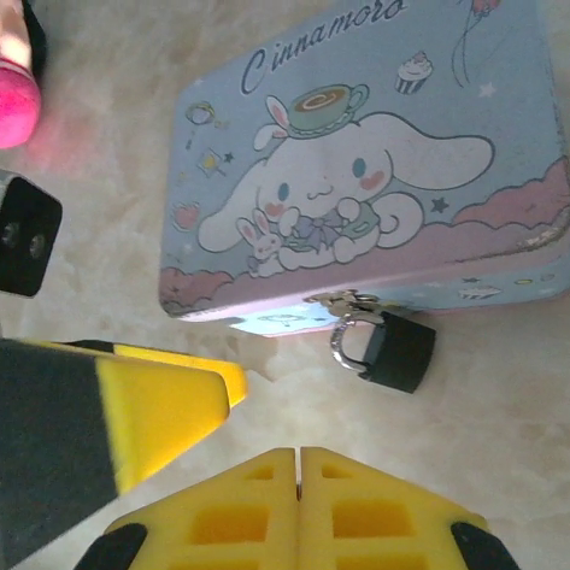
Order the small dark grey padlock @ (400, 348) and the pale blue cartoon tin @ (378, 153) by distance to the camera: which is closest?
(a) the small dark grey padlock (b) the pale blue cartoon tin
(b) the pale blue cartoon tin
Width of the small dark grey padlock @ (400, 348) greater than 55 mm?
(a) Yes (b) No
(b) No
